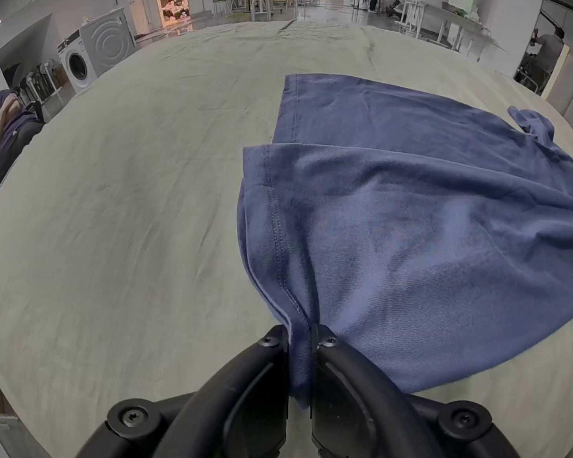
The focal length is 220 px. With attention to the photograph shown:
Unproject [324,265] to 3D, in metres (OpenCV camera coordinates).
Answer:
(0.022, 0.021, 0.126)

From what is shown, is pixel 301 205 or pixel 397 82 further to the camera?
pixel 397 82

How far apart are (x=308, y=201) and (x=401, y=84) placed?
280 mm

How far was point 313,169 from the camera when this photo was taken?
0.520ft

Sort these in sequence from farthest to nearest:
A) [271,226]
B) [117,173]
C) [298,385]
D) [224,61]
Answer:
[224,61]
[117,173]
[271,226]
[298,385]

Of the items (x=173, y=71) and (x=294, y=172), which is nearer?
(x=294, y=172)

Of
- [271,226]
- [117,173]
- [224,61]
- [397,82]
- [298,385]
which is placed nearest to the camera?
[298,385]

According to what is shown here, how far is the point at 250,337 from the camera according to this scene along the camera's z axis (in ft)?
0.373

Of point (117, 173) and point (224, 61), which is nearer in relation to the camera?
point (117, 173)

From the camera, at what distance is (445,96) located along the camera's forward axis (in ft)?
0.840

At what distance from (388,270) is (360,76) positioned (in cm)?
29.7

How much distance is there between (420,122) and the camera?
0.204 m

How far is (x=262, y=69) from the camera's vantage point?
0.945 ft

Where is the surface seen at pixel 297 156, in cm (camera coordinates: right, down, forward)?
(0.8, -5.5, 16.4)

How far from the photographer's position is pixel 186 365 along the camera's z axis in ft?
0.347

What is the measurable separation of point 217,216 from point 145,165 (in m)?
0.110

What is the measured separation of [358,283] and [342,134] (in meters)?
0.138

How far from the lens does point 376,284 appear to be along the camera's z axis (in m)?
0.116

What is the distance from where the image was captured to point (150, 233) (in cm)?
15.0

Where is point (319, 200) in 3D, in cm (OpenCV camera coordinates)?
(2.2, -2.0, 15.0)

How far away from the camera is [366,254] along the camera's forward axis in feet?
0.416

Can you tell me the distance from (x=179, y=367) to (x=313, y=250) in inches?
4.21

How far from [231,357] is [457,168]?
218 mm
